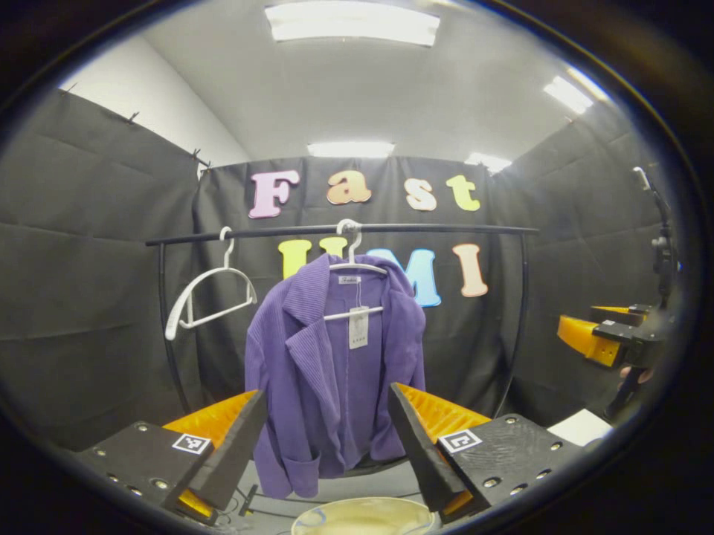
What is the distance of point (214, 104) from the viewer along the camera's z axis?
157.7 cm

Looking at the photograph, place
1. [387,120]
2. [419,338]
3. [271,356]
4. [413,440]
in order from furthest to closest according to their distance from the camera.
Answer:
[387,120]
[419,338]
[271,356]
[413,440]

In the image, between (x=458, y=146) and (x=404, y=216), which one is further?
(x=458, y=146)

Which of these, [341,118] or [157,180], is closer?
[157,180]

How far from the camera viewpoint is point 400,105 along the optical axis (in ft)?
5.990

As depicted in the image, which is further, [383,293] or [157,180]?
[157,180]

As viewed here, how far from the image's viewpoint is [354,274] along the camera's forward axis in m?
0.475

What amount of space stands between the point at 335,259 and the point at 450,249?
0.769 meters

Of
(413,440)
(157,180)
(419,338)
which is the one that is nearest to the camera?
(413,440)

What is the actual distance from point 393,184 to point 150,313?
141.7cm

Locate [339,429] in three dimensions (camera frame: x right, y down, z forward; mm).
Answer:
(-21, 396, 401)

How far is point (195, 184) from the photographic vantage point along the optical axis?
1.202m

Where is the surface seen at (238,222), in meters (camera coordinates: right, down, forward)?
(-0.655, -0.294, 1.185)

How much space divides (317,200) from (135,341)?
1225 mm

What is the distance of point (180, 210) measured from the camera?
105.1cm

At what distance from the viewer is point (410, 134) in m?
2.331

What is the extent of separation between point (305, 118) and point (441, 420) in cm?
289.3

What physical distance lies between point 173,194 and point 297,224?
0.779 meters

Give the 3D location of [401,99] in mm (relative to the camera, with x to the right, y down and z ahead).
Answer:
(522, -1849, 1743)

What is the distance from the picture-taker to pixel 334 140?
101.95 inches

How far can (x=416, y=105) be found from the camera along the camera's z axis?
70.97 inches

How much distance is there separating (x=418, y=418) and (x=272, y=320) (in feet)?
0.920

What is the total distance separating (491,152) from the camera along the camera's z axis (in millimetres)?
2280
